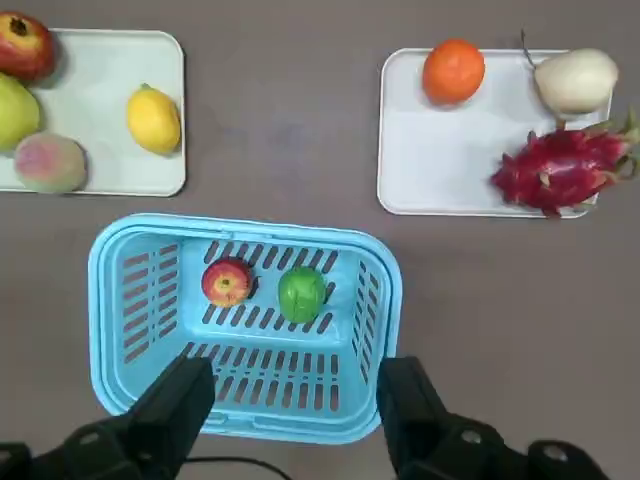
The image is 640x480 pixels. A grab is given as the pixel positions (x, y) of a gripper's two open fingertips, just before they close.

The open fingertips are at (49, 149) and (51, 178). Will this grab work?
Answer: No

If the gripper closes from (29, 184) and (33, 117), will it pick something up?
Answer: No

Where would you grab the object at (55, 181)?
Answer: [[50, 130], [50, 197]]

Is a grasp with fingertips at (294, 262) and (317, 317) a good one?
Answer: Yes

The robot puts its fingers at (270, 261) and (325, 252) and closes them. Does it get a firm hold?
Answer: No

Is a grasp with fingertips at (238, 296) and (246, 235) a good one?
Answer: No

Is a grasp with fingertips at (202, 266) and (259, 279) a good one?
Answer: Yes

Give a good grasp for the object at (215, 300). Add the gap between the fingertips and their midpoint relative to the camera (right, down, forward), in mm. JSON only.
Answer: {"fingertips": [[216, 250], [232, 308]], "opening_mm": 85, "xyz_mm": [-138, 50, 539]}

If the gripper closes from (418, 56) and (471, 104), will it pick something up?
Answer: Yes

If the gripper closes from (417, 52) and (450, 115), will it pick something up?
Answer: No

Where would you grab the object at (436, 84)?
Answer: [[428, 46], [474, 101]]

